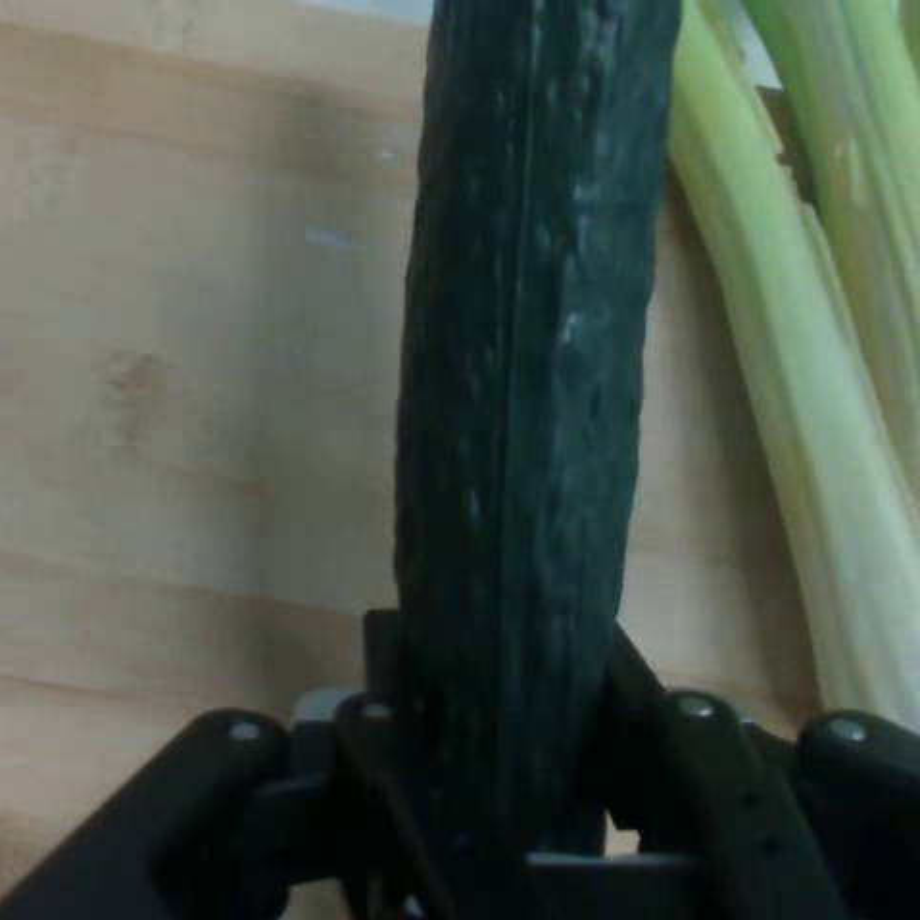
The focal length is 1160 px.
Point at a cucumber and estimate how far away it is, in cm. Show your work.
Location: (546, 95)
Opposite edges: (400, 406), (635, 428)
Apparent size = sqrt((635 - 400)^2 + (428 - 406)^2) = 236 px
Physical size ≈ 2.9 cm
Depth = focal length * physical size / apparent size = 1160 * 2.9 / 236 = 14.3 cm
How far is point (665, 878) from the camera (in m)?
0.107
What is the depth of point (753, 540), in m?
0.225
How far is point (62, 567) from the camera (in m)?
0.211
